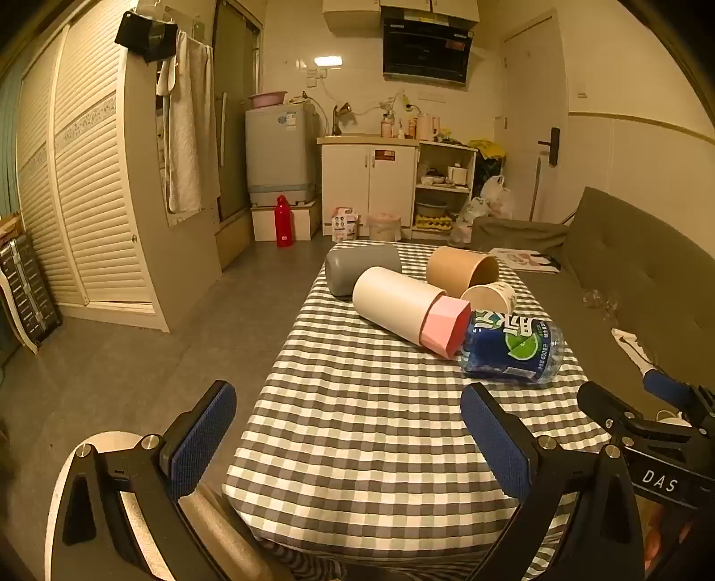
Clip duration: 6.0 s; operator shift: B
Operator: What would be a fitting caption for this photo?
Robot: Several cups and containers lie on a checked tablecloth in a small apartment with a kitchenette.
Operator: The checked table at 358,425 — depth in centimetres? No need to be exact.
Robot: about 22 cm
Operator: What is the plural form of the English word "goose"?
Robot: The plural of "goose" is "geese".
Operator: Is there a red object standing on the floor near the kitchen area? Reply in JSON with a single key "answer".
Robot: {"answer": "yes"}
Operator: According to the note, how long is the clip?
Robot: The clip lasts 6.0 s.
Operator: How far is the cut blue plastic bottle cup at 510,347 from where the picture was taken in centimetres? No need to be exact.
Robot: about 23 cm
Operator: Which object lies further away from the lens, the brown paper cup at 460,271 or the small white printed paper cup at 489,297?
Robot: the brown paper cup
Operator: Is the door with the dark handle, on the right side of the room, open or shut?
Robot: The door is shut.
